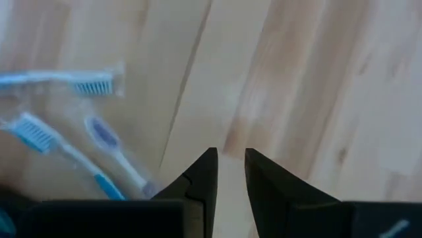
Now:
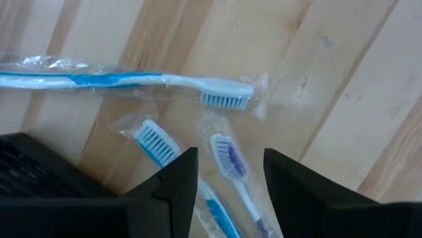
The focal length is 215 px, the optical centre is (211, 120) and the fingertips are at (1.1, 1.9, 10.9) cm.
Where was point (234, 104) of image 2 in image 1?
[101, 88]
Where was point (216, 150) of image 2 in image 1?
[90, 128]
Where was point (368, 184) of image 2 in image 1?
[232, 137]
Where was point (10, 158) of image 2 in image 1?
out of view
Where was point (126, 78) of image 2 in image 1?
[3, 79]
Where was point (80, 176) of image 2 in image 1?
out of view
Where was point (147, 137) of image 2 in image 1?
[25, 128]
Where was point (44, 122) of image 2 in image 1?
out of view
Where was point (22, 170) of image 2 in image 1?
out of view
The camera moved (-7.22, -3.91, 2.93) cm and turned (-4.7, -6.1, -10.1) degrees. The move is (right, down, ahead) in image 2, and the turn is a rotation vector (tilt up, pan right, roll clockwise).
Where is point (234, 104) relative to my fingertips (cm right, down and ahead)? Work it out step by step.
Match in image 1: (101, 88)
Lens distortion: small
Without the rotation = (101, 88) rotated by (4.7, 6.1, 10.1) degrees = (135, 55)
Disparity in x = 135 − 234 = -99 px
Pixels from centre = 135 − 211 = -76 px
Depth = (focal length × move right − pixels from centre × move ahead) / disparity = (215 × (-7.22) − (-76) × 2.93) / (-99) = (-1552.3 − (-222.68)) / (-99) = -1329.62 / (-99) = 13.4 cm
Right of the camera = (x − centre x) × depth / focal length = (234 − 211) × 13.4 / 215 = 1.4 cm
Down from the camera = (y − centre y) × depth / focal length = (104 − 120) × 13.4 / 215 = -1.0 cm
From the fingertips = (right, down, depth) − fingertips = (1.4, -1.0, 13.4) − (1.1, 1.9, 10.9) = (0.3, -2.9, 2.5) cm
Between the fingers? no
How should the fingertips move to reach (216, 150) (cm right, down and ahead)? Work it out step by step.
Match in image 1: (90, 128)
Lens distortion: small
Without the rotation = (90, 128) rotated by (4.7, 6.1, 10.1) degrees = (120, 92)
Disparity in x = 120 − 216 = -96 px
Pixels from centre = 120 − 211 = -91 px
Depth = (focal length × move right − pixels from centre × move ahead) / disparity = (215 × (-7.22) − (-91) × 2.93) / (-96) = (-1552.3 − (-266.63)) / (-96) = -1285.67 / (-96) = 13.4 cm
Right of the camera = (x − centre x) × depth / focal length = (216 − 211) × 13.4 / 215 = 0.3 cm
Down from the camera = (y − centre y) × depth / focal length = (150 − 120) × 13.4 / 215 = 1.9 cm
From the fingertips = (right, down, depth) − fingertips = (0.3, 1.9, 13.4) − (1.1, 1.9, 10.9) = (-0.8, 0.0, 2.5) cm
Between the fingers? no
